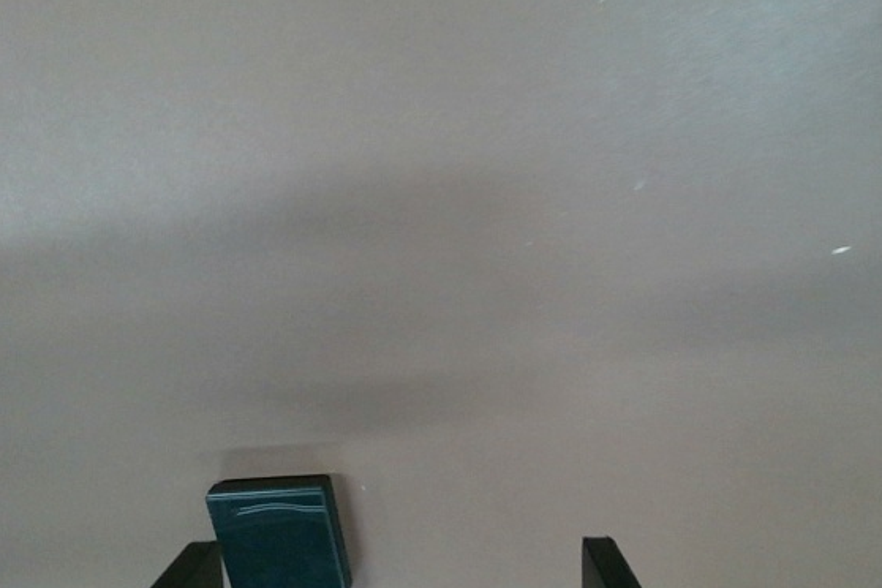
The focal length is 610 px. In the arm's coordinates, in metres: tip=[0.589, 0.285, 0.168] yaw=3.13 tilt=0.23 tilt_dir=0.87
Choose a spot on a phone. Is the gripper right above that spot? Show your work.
Phone: at (282, 546)
Where the gripper would land: (465, 351)
Offset right in the picture ≈ -0.104 m
Offset up in the picture ≈ -0.116 m
Picture right, in the arm's axes = (cos(yaw), sin(yaw)) = (cos(3.13), sin(3.13)) = (-1.000, 0.012)
Picture up, in the arm's axes = (-sin(yaw), cos(yaw)) = (-0.012, -1.000)
Move = offset right × picture right + offset up × picture up = -0.104 × (-1.000, 0.012) + (-0.116) × (-0.012, -1.000) = (0.105, 0.115) m
New position = tip + move = (0.589, 0.285) + (0.105, 0.115) = (0.694, 0.400) m
Length of the move = √(0.105² + 0.115²) = 0.156 m
Lined up (within 0.02 m)? 0.156 ≥ 0.02, so no
